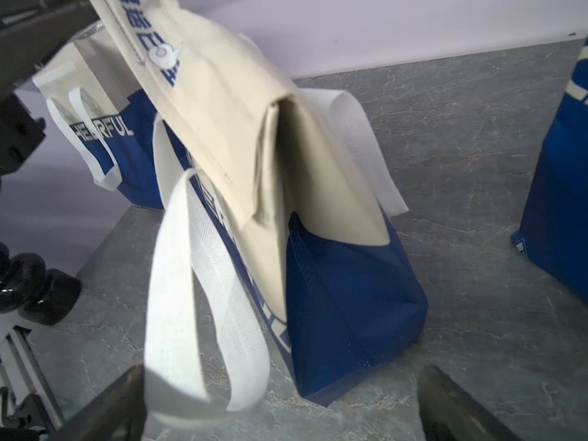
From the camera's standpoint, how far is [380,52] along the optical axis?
0.549 meters

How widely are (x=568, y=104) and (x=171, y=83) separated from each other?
8.54 inches

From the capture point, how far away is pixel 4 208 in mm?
508

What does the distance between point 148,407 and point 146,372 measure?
0.010 meters

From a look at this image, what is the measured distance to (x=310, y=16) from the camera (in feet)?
1.839

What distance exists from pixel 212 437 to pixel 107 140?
0.403 metres

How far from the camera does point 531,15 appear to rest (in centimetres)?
41.9

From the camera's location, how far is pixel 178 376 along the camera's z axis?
0.085 meters

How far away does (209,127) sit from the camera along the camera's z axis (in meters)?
0.095

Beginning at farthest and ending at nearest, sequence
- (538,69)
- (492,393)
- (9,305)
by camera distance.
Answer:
1. (9,305)
2. (538,69)
3. (492,393)

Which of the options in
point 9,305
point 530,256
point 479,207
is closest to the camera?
point 530,256

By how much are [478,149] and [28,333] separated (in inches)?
32.24

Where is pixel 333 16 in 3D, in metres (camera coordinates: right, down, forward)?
(0.073, -0.362, 0.544)

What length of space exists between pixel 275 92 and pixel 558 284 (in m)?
0.295

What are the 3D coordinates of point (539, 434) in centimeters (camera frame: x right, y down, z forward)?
(17.2, 14.0, 20.3)

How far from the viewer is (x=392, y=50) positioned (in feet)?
1.757

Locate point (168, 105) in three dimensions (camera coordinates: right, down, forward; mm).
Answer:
(-48, -41, 105)

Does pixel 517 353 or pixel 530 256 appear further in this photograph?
pixel 530 256

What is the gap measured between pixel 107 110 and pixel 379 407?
1.519 feet

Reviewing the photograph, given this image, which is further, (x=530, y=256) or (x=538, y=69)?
(x=538, y=69)

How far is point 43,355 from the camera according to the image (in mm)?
464

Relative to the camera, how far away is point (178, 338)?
8.7cm

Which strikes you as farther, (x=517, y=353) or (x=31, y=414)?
(x=31, y=414)
